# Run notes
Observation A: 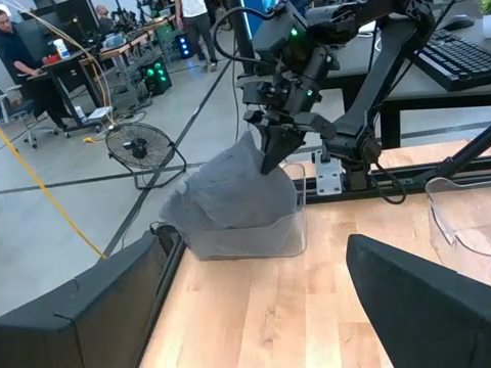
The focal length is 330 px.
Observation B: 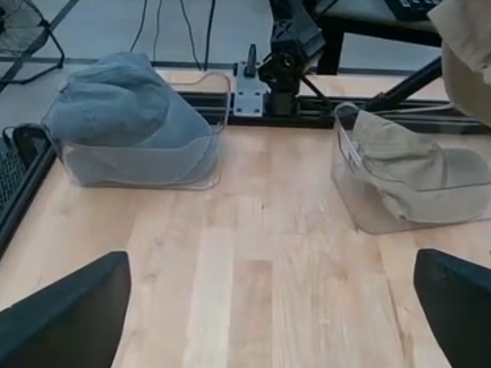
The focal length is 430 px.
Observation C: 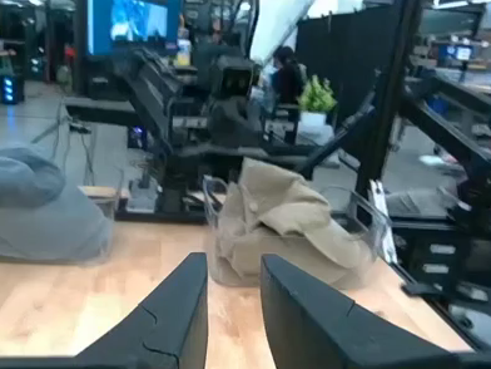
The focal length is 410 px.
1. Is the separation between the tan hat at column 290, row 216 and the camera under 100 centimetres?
yes
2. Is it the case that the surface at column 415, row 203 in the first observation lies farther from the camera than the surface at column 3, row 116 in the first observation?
no
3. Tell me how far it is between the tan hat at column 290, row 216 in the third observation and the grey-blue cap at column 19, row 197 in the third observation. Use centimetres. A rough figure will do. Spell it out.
thirty-seven centimetres
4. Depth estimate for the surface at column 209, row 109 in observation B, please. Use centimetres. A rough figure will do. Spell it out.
seventy-six centimetres
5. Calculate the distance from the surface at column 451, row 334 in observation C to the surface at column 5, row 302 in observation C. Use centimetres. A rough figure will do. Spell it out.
fifty-six centimetres
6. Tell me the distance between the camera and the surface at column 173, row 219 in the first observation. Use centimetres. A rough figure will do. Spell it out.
fifty-nine centimetres
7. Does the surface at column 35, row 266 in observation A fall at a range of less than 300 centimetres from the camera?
yes
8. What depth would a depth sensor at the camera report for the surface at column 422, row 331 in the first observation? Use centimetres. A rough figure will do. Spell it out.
seven centimetres
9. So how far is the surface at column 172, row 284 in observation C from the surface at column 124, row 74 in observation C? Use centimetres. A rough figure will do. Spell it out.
seventy-nine centimetres
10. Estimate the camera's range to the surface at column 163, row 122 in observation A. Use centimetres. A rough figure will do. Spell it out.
four hundred centimetres
